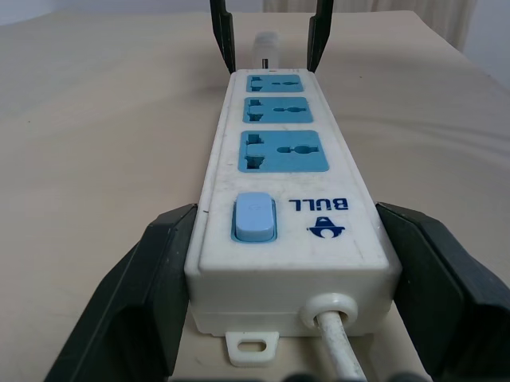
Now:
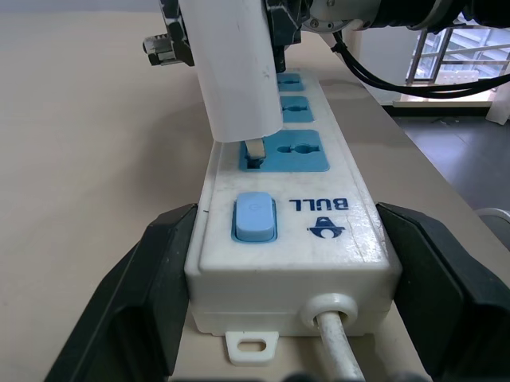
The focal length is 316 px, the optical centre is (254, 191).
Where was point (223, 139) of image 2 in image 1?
moved
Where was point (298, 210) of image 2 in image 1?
moved
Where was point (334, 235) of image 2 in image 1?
moved
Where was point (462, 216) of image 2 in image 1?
out of view
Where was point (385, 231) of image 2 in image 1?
on the gripper
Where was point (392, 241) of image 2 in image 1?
on the gripper
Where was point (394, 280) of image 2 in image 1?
on the gripper
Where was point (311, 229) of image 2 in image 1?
moved
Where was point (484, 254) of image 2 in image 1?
out of view
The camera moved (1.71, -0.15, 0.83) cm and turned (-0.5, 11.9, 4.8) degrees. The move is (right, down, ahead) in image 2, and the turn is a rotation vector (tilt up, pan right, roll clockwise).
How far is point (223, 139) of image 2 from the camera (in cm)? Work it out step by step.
In image 1: it moved, so can't triangulate
Estimated depth ≈ 9.7 cm
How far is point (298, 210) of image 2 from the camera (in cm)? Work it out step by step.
In image 1: it moved, so can't triangulate
Estimated depth ≈ 9.7 cm
